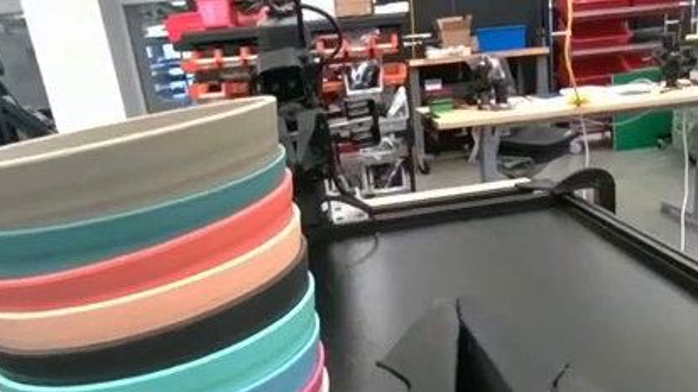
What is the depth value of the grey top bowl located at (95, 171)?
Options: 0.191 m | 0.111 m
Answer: 0.191 m
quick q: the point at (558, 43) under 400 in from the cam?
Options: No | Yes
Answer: Yes
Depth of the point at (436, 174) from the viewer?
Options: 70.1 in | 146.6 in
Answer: 146.6 in
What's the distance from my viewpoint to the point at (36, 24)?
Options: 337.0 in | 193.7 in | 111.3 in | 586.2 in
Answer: 193.7 in
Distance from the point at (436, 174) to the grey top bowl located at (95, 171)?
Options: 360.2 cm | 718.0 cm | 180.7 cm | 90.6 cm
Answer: 360.2 cm
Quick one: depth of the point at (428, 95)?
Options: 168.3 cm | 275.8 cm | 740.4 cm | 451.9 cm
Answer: 275.8 cm
